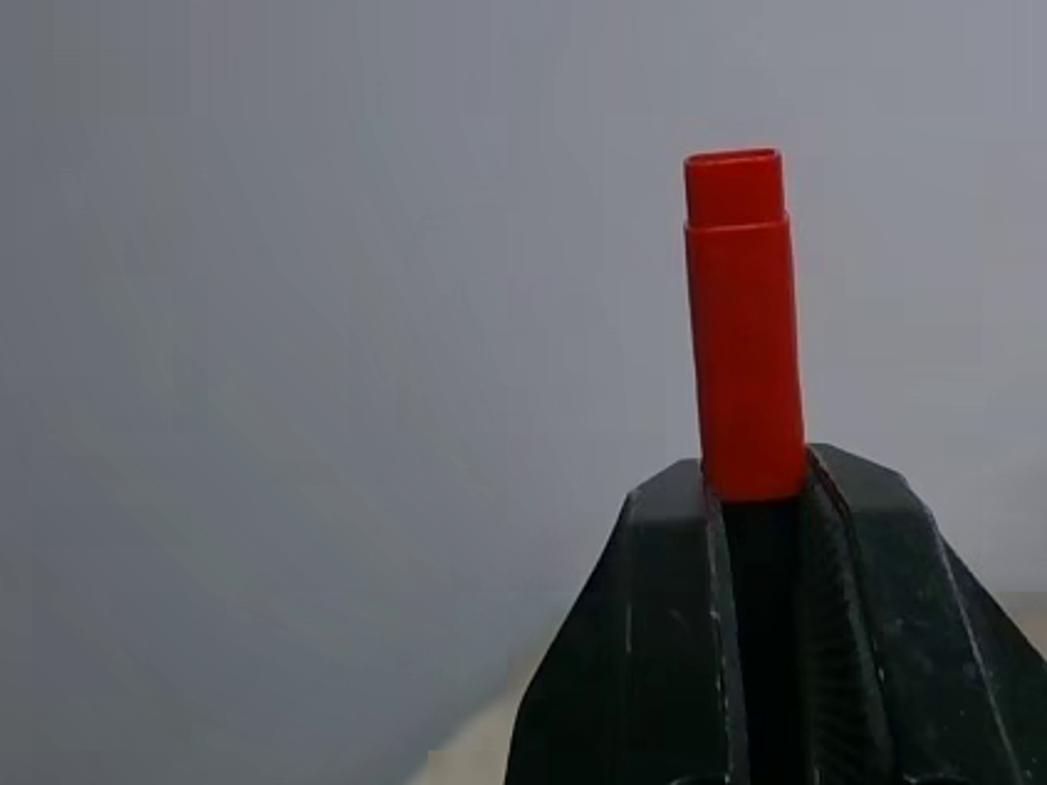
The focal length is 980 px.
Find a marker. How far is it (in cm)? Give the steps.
Location: (741, 323)
Edge pixels: (732, 154), (757, 502)
Apparent size = √((757 - 732)² + (502 - 154)²) = 349 px
Actual size ≈ 3.2 cm
Distance from the camera = focal length · actual size / apparent size = 980 · 3.2 / 349 = 9.0 cm
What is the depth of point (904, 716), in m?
0.060
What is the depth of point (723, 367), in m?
0.090
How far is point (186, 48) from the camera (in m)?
0.826
